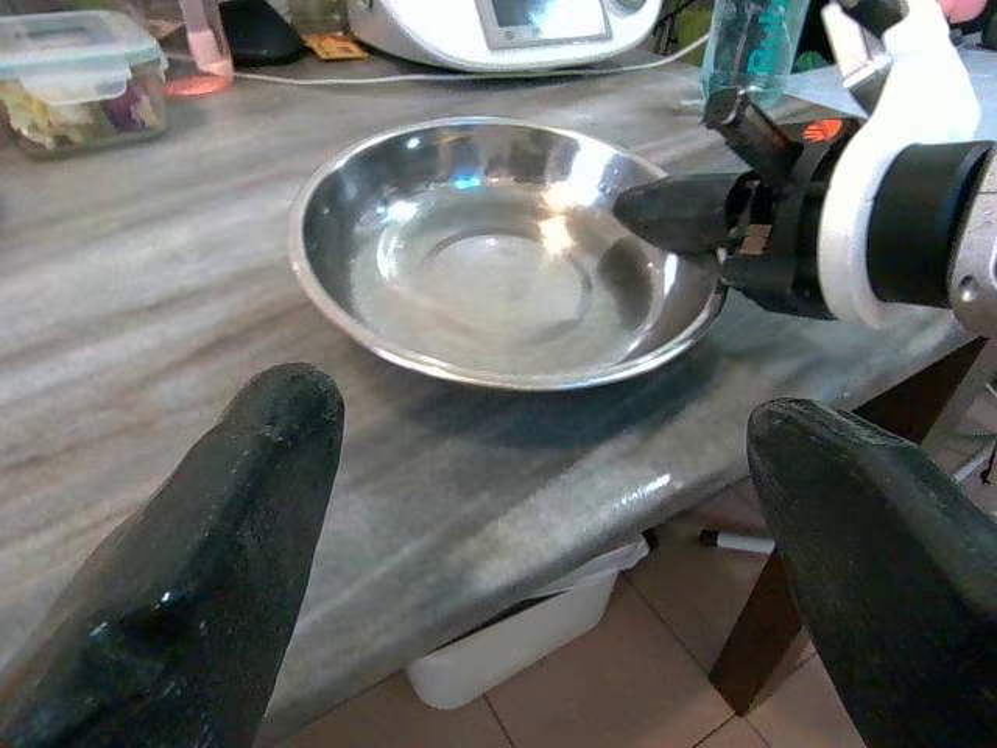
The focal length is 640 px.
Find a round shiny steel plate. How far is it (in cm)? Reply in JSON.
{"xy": [461, 245], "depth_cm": 29.7}
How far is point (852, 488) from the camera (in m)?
0.076
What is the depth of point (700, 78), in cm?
58.5
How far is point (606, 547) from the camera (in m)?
0.204
